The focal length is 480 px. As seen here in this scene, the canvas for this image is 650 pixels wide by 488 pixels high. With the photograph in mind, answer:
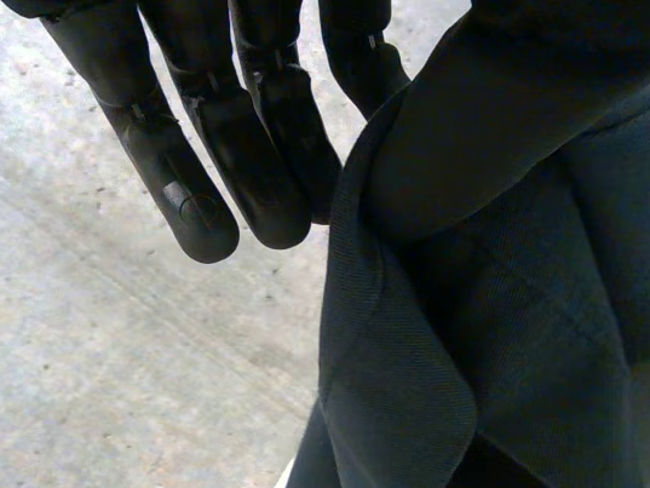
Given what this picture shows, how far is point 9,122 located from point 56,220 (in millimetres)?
152

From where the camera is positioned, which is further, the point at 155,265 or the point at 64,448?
the point at 155,265

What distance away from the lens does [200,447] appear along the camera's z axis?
0.595 m

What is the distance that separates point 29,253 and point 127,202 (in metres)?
0.135

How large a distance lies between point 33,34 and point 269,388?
60.7 centimetres

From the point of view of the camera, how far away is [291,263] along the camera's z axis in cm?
71.2

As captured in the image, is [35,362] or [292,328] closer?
[35,362]

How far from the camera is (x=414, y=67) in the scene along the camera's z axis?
0.916 m

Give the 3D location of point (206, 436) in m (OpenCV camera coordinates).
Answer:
(-0.151, 0.246, 0.601)

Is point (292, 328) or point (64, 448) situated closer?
point (64, 448)

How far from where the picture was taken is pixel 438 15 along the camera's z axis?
98.7 cm

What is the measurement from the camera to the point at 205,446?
0.597 metres

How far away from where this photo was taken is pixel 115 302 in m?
0.616

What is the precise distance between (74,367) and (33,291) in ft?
0.355

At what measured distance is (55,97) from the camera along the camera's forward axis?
26.49 inches

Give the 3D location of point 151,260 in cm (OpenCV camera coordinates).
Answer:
(-23.4, 2.3, 64.7)

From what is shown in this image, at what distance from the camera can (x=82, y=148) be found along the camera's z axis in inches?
26.13
